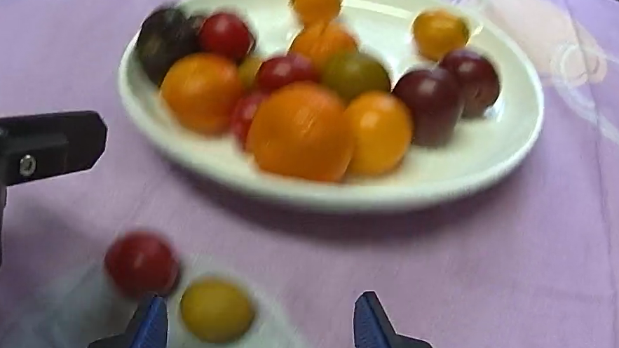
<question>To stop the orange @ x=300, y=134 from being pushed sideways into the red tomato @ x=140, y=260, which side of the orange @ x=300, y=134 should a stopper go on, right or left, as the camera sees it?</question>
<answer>left</answer>
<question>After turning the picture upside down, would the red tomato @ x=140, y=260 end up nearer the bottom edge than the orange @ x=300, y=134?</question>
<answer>no</answer>
